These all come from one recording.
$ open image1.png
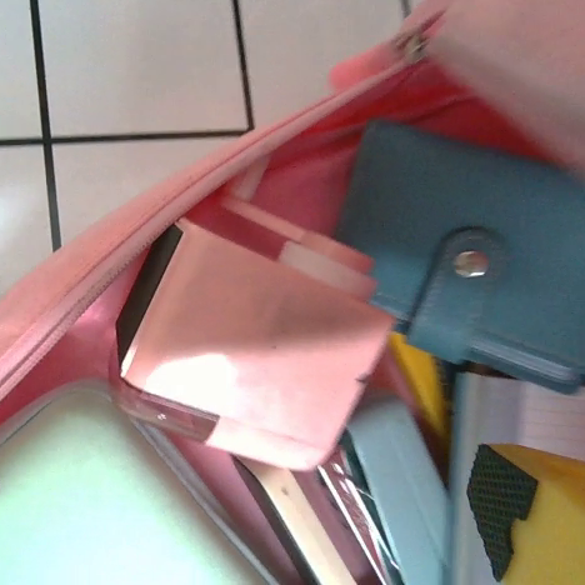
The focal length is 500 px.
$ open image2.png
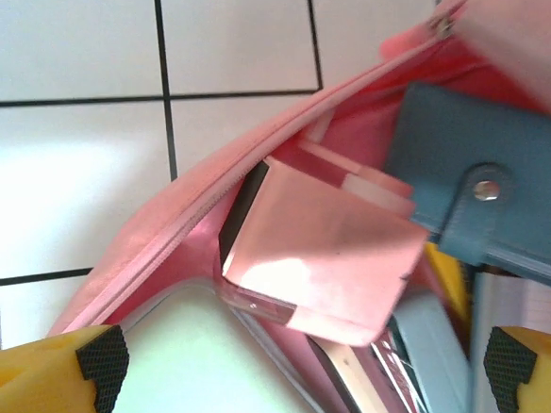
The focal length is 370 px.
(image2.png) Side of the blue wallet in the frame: right.
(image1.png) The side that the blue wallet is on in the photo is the right.
